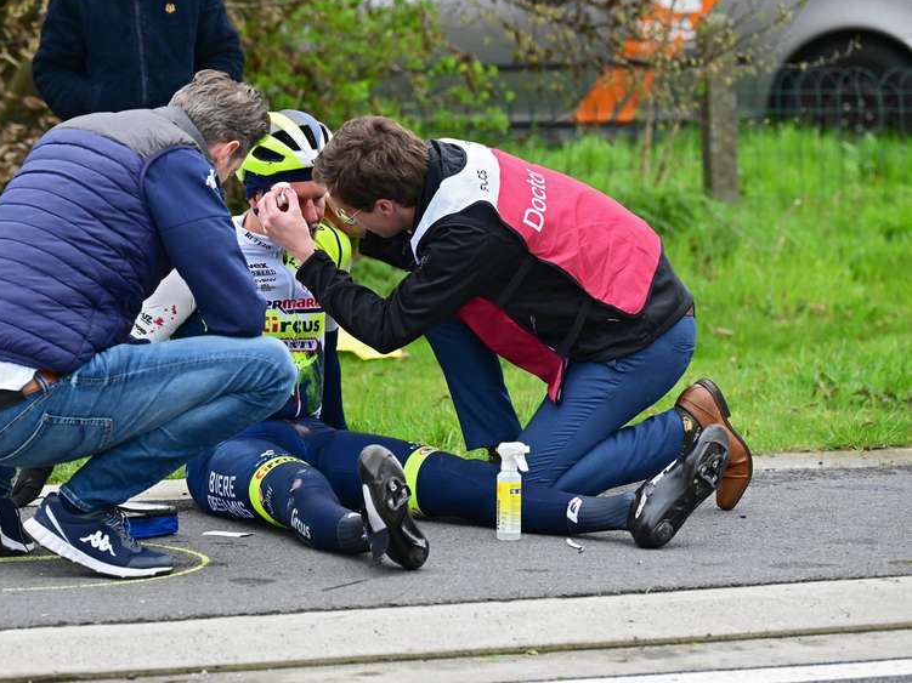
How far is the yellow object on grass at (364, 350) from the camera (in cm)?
1696.9
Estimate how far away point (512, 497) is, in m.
10.242
